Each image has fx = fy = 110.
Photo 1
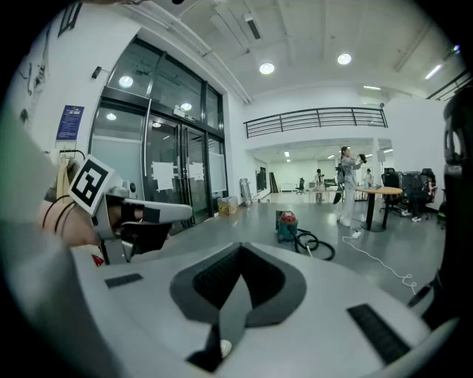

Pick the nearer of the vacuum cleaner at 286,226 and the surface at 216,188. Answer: Between the surface at 216,188 and the vacuum cleaner at 286,226, the nearer to the camera turns out to be the vacuum cleaner at 286,226.
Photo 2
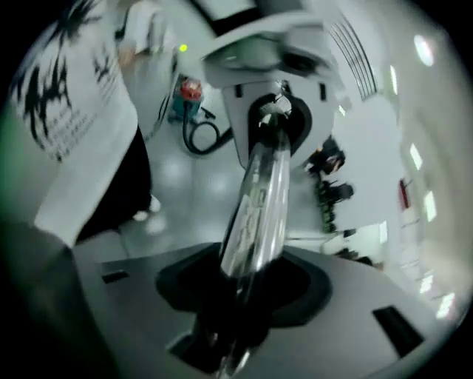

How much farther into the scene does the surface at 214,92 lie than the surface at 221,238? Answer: How much farther the surface at 214,92 is than the surface at 221,238 from the camera: 2.0 feet.
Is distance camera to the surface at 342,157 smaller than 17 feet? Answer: yes
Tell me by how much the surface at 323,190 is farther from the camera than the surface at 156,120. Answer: How much farther the surface at 323,190 is than the surface at 156,120 from the camera: 7.4 feet.
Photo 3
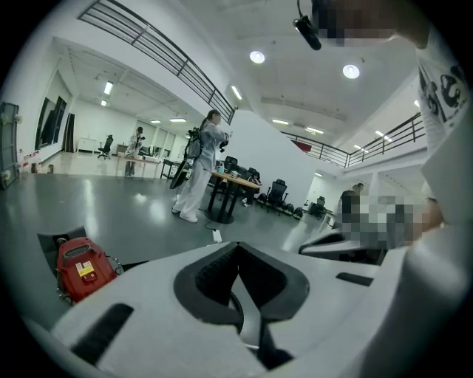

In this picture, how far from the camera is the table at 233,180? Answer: The table at 233,180 sits 4.8 feet from the camera.
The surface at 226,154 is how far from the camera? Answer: The distance between the camera and the surface at 226,154 comes out to 15.2 feet.
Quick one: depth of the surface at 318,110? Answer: The surface at 318,110 sits 16.6 feet from the camera.
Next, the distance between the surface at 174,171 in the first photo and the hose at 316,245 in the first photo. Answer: The segment joining the surface at 174,171 in the first photo and the hose at 316,245 in the first photo has a length of 9.5 feet.
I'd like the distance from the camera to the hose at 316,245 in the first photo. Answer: The depth at the hose at 316,245 in the first photo is 4.4 feet.
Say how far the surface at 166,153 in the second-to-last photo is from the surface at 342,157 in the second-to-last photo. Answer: The surface at 166,153 in the second-to-last photo and the surface at 342,157 in the second-to-last photo sit about 13.8 feet from each other.
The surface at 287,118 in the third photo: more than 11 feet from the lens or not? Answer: yes
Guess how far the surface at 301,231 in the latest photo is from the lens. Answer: The range from the camera to the surface at 301,231 in the latest photo is 8.3 feet.
